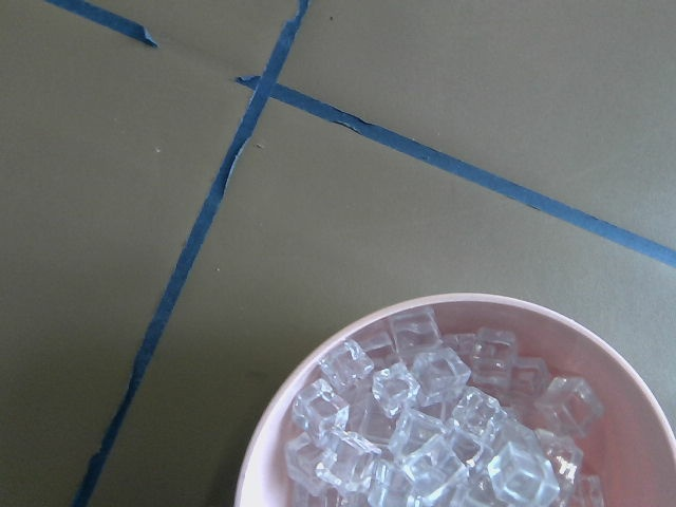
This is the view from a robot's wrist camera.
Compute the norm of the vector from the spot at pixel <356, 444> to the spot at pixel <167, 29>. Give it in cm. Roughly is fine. 28 centimetres
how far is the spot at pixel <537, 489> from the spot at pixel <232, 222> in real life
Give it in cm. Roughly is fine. 22 centimetres
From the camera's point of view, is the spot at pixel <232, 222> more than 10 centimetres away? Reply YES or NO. YES
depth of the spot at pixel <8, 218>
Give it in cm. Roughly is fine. 31 centimetres
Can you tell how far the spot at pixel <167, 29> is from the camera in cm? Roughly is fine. 31 centimetres
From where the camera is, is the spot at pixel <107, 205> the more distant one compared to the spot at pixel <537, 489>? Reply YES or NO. YES
